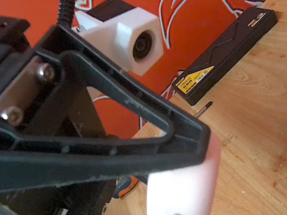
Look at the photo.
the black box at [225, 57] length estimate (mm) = 254
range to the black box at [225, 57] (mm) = 551
